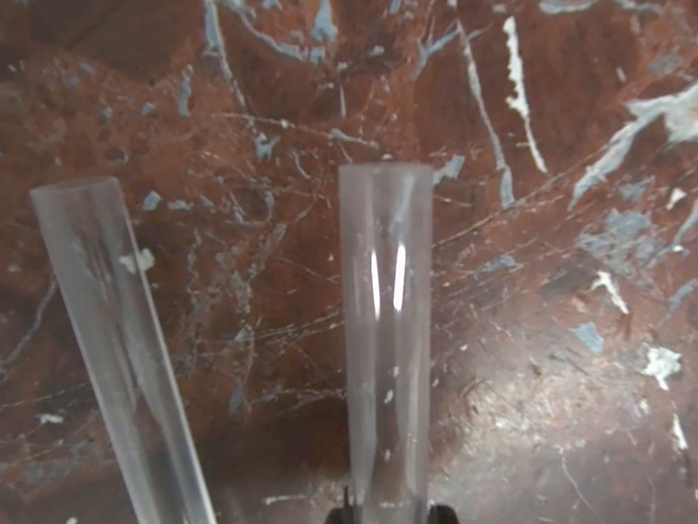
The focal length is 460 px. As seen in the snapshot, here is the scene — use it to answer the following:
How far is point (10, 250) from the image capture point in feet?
0.35

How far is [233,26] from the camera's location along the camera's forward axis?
0.10 metres

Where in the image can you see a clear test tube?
[384,326]

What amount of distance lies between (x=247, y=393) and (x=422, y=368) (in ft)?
0.14

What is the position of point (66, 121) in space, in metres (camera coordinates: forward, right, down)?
(0.104, -0.059, -0.028)

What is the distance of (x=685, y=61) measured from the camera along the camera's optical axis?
97 millimetres

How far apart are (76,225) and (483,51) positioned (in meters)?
0.10

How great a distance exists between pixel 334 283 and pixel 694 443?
0.10 m

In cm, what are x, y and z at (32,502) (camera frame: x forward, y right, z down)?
(11.7, -7.5, 5.4)

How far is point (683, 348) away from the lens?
106 mm

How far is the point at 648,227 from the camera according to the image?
102 millimetres

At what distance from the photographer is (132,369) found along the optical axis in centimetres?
11.1

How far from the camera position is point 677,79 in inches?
3.83

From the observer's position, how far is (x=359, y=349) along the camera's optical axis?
4.26 inches

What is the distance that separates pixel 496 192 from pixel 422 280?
2.5 cm
